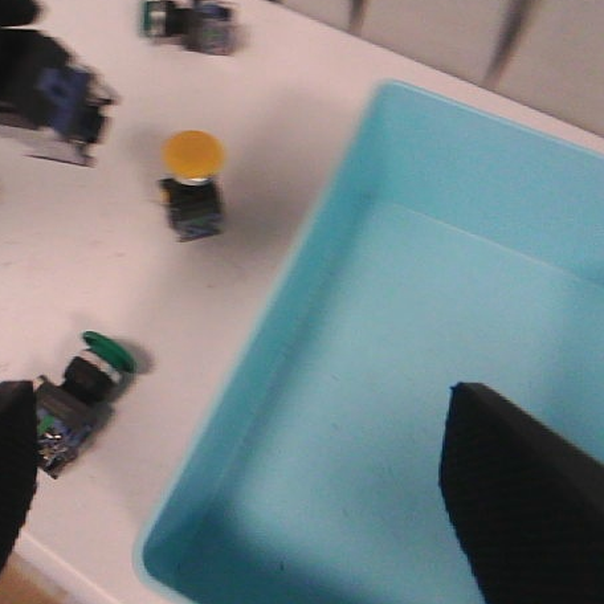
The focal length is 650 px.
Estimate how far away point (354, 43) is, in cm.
58.3
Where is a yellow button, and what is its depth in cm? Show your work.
Location: (194, 154)
Opposite edges: (163, 154), (223, 154)
Apparent span = 223 - 163 = 60 px
True span ~ 3.7 cm
Distance = focal length * true span / apparent span = 650 * 3.7 / 60 = 40.1 cm
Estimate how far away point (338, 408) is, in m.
0.398
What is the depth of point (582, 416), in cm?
40.6
